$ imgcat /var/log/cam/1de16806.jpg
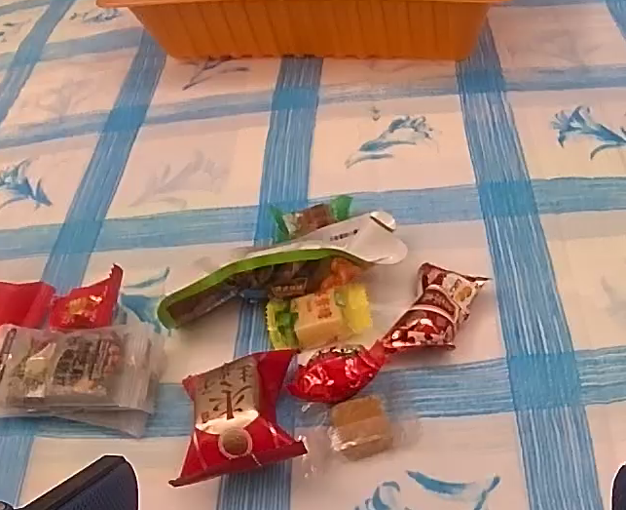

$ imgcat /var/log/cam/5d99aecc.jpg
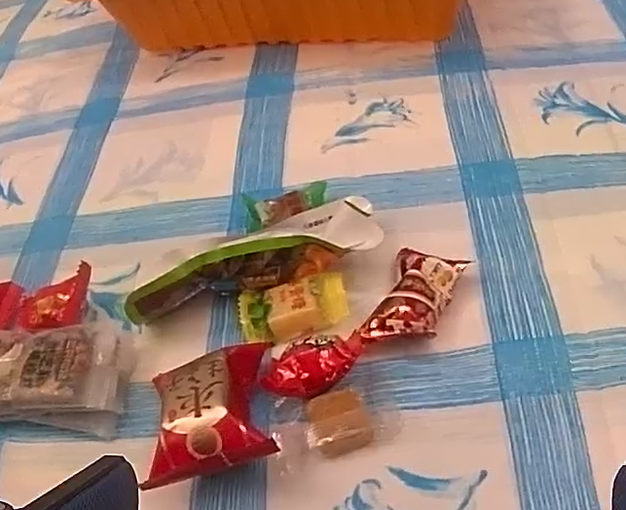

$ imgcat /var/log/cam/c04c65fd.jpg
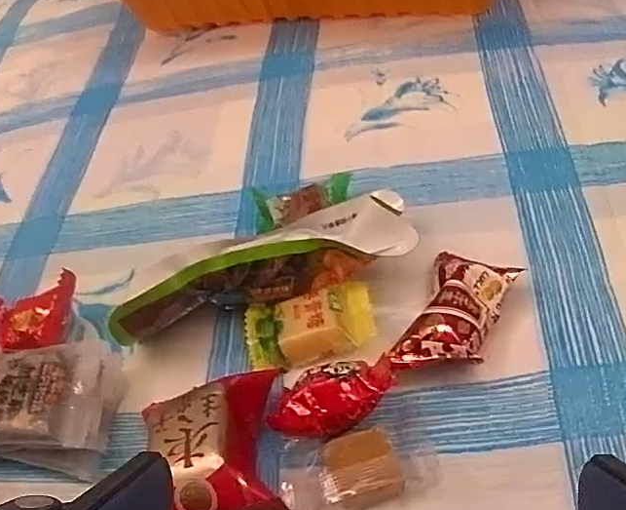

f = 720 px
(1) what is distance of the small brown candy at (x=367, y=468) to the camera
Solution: 20.4 cm
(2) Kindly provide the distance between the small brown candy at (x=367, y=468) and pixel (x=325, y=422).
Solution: 2.0 cm
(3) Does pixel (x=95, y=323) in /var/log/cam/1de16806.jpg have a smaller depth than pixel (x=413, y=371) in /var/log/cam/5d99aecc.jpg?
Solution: nope
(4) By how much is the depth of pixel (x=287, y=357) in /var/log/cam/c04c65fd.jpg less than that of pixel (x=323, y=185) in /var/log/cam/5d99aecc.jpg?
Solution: 9.9 cm
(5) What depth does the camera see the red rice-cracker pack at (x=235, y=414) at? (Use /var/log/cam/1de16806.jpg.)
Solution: 25.7 cm
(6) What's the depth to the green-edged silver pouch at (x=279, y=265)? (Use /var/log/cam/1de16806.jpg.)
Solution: 32.0 cm
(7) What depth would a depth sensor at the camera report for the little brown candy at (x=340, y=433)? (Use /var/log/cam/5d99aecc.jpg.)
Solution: 25.2 cm
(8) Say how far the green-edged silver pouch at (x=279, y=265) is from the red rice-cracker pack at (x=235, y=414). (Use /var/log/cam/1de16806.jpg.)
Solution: 8.3 cm
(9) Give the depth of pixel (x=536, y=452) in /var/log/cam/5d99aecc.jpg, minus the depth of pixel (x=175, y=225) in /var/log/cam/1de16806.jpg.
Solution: -14.4 cm
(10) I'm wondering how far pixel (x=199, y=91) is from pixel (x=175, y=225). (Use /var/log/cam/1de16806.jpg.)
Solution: 12.8 cm
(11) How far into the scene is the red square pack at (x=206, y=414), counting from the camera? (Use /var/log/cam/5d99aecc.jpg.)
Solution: 24.2 cm
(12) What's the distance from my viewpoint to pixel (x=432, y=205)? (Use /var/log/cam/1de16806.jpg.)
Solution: 36.5 cm
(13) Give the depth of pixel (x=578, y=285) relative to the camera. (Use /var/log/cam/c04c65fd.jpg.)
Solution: 24.5 cm
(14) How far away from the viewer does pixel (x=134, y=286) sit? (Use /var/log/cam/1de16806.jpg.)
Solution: 35.7 cm
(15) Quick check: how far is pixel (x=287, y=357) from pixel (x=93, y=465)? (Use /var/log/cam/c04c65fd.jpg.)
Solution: 7.7 cm
